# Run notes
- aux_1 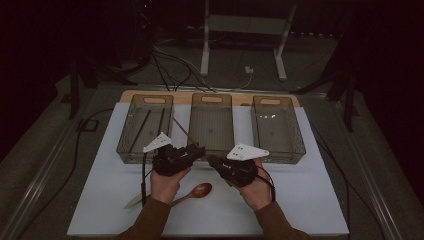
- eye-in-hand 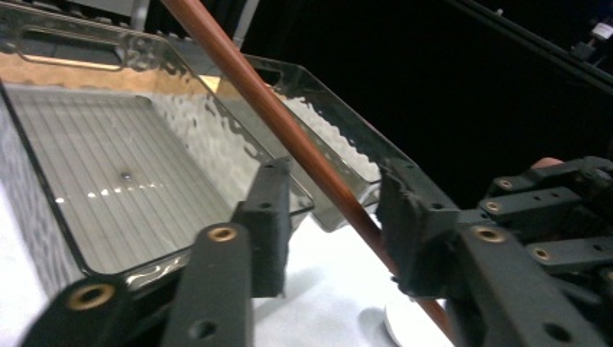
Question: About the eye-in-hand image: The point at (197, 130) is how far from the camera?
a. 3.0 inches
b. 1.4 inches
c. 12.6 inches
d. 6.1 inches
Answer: c

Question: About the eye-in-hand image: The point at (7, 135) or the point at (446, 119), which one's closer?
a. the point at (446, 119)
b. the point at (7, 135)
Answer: b

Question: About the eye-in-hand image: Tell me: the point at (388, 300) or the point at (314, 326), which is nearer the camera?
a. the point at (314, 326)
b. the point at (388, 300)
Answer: a

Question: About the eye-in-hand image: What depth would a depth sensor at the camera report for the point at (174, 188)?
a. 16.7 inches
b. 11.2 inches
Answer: b

